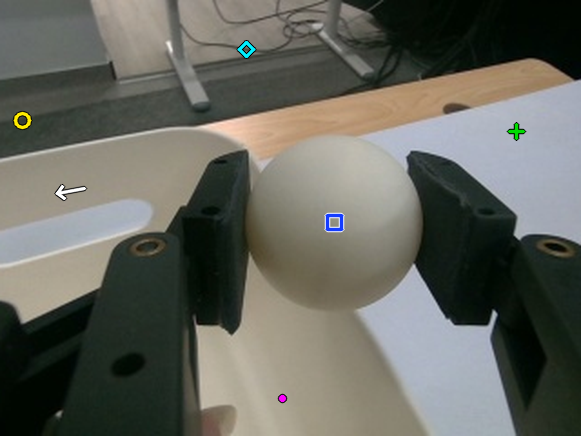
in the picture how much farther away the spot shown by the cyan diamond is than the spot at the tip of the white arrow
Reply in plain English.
Roughly 1734 mm farther from the camera.
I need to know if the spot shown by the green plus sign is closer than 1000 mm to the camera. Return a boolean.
True
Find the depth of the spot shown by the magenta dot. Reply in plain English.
Looks like 243 mm.
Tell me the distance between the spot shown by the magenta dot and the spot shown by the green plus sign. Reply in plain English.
It's about 420 mm.
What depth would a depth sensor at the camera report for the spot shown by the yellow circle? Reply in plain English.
It's roughly 1432 mm from the lens.
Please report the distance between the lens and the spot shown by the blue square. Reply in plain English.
The camera is 90 mm from the spot shown by the blue square.
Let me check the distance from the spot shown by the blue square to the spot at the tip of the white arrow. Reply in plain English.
153 mm
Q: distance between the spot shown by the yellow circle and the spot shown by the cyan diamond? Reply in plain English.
Around 1005 mm.
